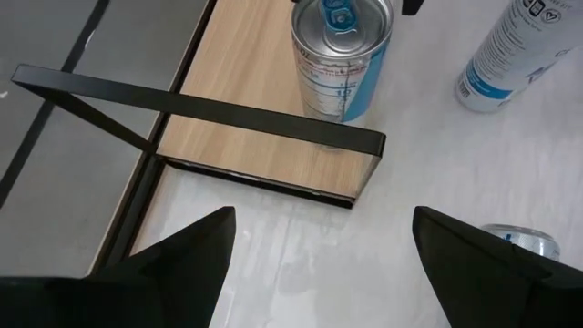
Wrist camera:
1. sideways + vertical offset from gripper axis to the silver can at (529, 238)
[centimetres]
16.8 cm right; 7.0 cm down
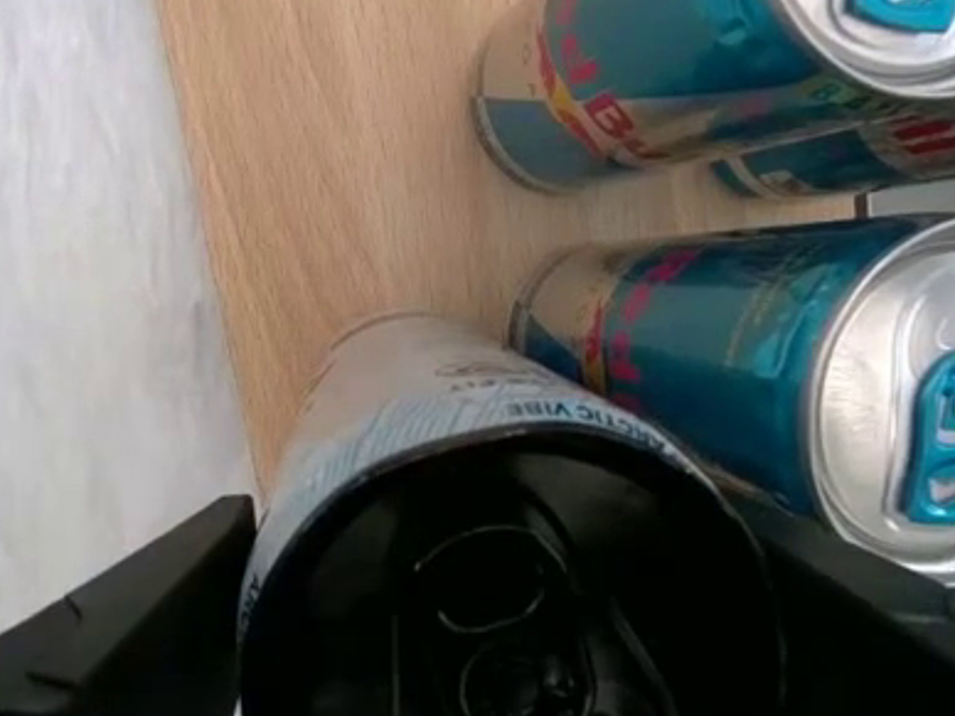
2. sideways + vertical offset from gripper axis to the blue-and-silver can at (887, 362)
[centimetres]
5.9 cm right; 2.2 cm up
